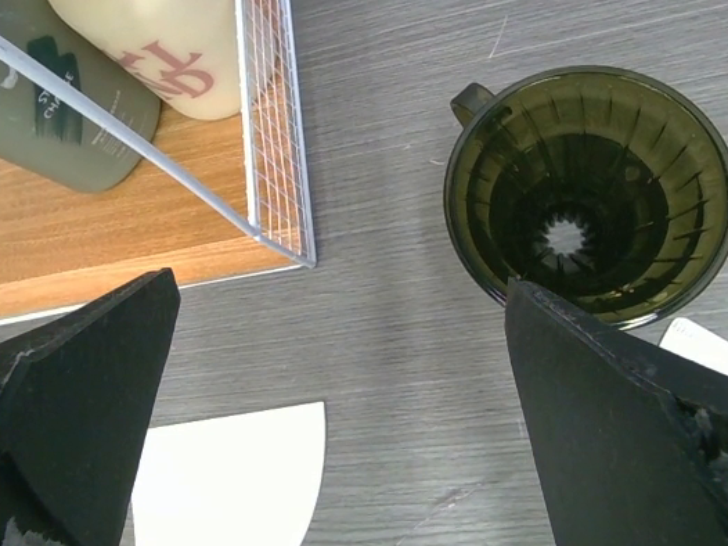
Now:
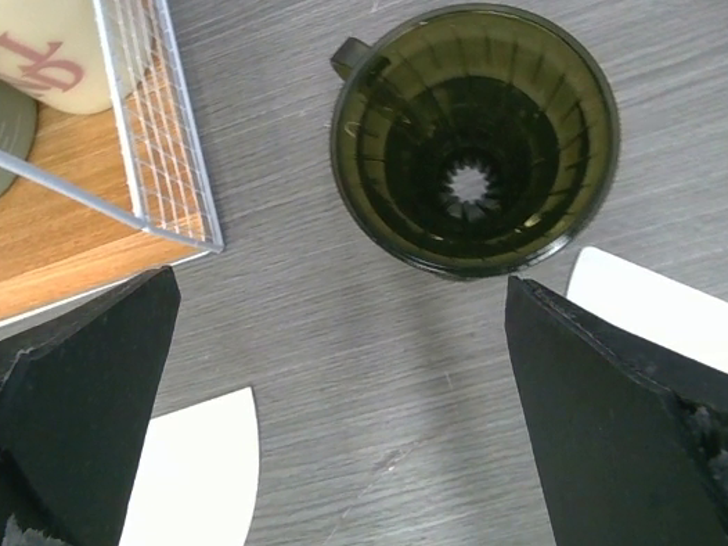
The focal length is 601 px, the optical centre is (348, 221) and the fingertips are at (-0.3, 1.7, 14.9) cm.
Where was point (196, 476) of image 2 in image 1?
[257, 479]
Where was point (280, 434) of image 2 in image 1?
[346, 452]
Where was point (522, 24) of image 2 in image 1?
[650, 92]
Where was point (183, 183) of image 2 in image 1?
[288, 197]
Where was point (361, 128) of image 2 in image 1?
[475, 170]
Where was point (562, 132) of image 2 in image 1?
[675, 201]
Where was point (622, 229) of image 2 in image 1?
[718, 304]
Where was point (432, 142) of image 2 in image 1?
[537, 192]
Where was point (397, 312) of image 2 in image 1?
[476, 352]
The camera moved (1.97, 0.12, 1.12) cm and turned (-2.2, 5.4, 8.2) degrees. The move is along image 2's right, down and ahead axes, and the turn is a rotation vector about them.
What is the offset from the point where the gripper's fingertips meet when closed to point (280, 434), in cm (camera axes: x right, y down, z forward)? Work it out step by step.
In image 1: (346, 452)
Lens distortion: small
Corrected for the turn = (346, 452) rotated by (2.2, -5.4, -8.2) degrees = (321, 428)
Parallax in x = 321 - 280 = 41 px
Pixels from centre = 321 - 348 = -27 px
Depth = (focal length × move right - pixels from centre × move ahead) / parallax = (601 × 1.97 - (-27) × 1.12) / 41 = (1183.97 - (-30.24)) / 41 = 1214.21 / 41 = 29.6 cm
Right of the camera = (x - centre x) × depth / focal length = (280 - 348) × 29.6 / 601 = -3.3 cm
Down from the camera = (y - centre y) × depth / focal length = (434 - 221) × 29.6 / 601 = 10.5 cm
Offset = (right, down, depth) - fingertips = (-3.3, 10.5, 29.6) - (-0.3, 1.7, 14.9) = (-3.0, 8.8, 14.7) cm
If I closed now, would that point be between the fingertips? no
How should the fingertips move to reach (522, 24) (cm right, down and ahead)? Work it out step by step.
In image 1: (650, 92)
Lens distortion: small
Corrected for the turn = (650, 92) rotated by (2.2, -5.4, -8.2) degrees = (563, 37)
Parallax in x = 563 - 522 = 41 px
Pixels from centre = 563 - 348 = 215 px
Depth = (focal length × move right - pixels from centre × move ahead) / parallax = (601 × 1.97 - 215 × 1.12) / 41 = (1183.97 - 240.8) / 41 = 943.17 / 41 = 23.0 cm
Right of the camera = (x - centre x) × depth / focal length = (522 - 348) × 23.0 / 601 = 6.7 cm
Down from the camera = (y - centre y) × depth / focal length = (24 - 221) × 23.0 / 601 = -7.5 cm
Offset = (right, down, depth) - fingertips = (6.7, -7.5, 23.0) - (-0.3, 1.7, 14.9) = (7.0, -9.2, 8.1) cm
If I closed now, would that point be between the fingertips? no
